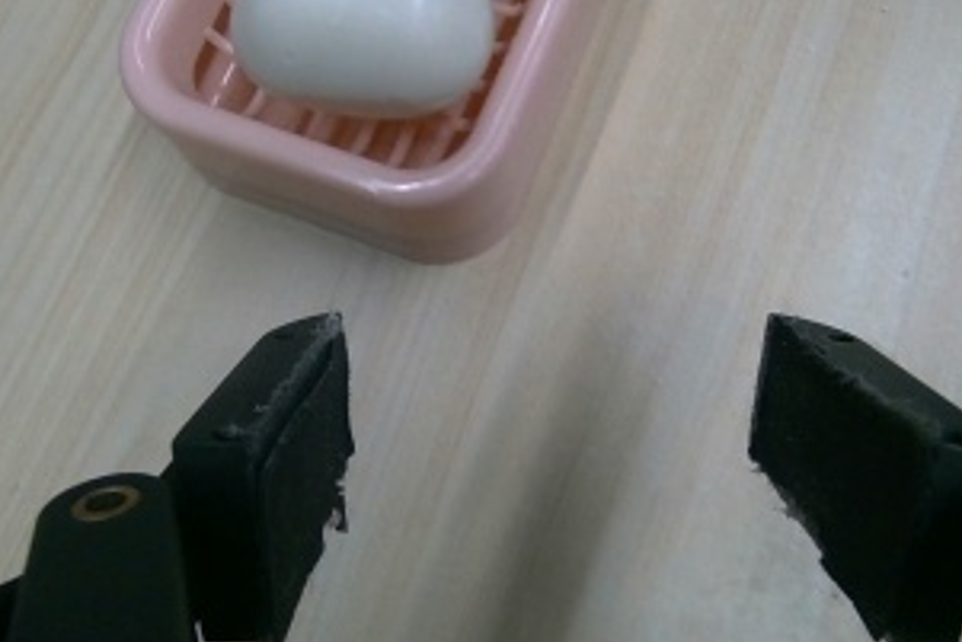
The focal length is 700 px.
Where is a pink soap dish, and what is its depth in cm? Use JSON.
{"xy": [413, 183], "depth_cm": 13.1}
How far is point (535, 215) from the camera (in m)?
0.161
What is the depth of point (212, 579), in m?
0.071
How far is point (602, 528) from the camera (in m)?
0.147
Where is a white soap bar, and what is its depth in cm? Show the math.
Location: (362, 7)
Endpoints: (231, 27), (493, 27)
Size in pixels = 493 − 231 = 262 px
Actual size ≈ 4.9 cm
Distance = focal length × actual size ÷ size in pixels = 700 × 4.9 ÷ 262 = 13.1 cm
